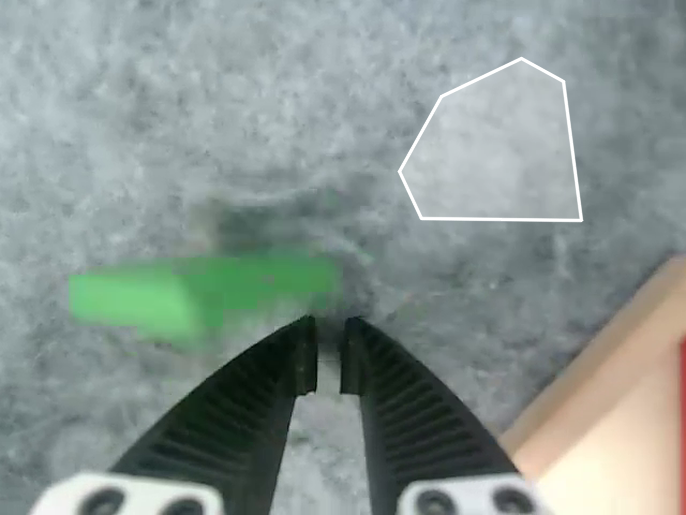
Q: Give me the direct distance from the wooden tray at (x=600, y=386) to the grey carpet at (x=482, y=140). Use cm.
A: ~6.2 centimeters.
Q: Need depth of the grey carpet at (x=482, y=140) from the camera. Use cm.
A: ~10.7 centimeters.
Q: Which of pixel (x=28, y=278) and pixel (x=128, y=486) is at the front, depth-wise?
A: Pixel (x=128, y=486).
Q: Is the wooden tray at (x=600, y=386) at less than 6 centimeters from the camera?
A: No.
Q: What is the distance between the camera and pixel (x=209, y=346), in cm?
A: ~12.3 centimeters.
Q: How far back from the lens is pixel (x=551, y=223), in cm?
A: ~11.0 centimeters.
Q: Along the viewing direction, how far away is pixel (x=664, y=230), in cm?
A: ~10.9 centimeters.
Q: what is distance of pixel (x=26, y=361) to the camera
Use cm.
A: ~12.8 centimeters.
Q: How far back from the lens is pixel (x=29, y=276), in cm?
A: ~12.2 centimeters.
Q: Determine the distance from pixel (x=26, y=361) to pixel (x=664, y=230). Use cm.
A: ~16.1 centimeters.
